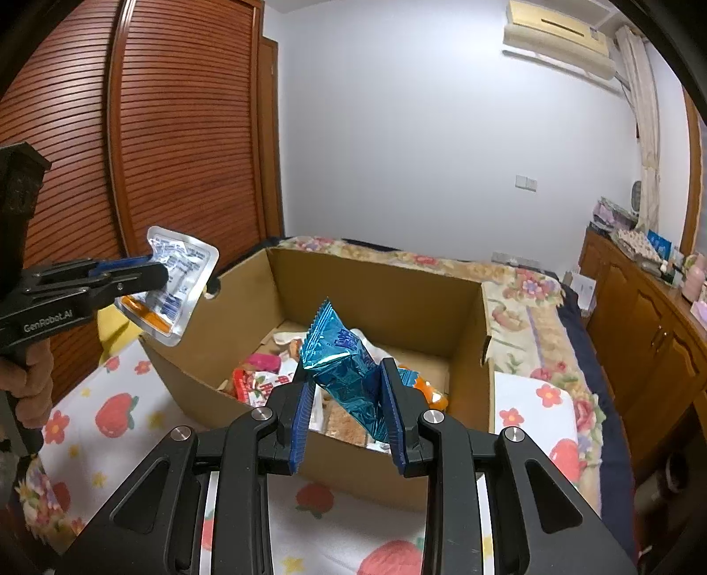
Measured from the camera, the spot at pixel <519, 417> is 25.8 centimetres away.
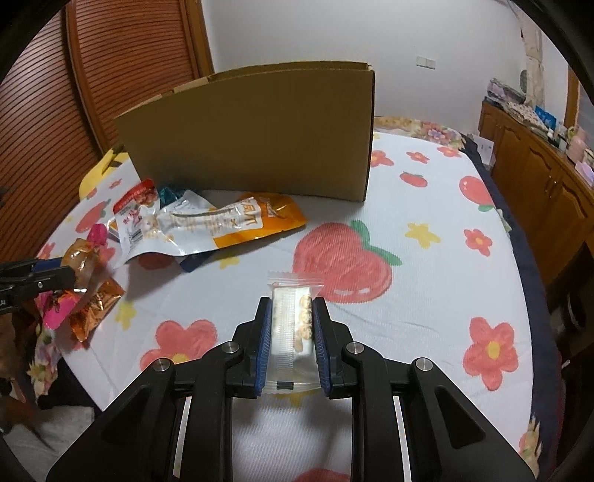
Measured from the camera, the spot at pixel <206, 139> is 19.7 centimetres away.
